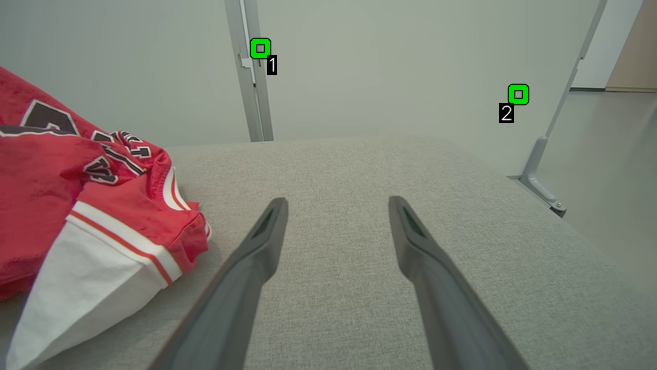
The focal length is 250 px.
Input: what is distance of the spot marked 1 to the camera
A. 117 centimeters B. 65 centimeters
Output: B
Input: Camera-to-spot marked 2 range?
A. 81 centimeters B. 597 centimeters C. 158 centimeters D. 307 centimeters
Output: A
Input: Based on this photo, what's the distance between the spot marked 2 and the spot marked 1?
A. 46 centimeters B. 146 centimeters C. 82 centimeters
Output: C
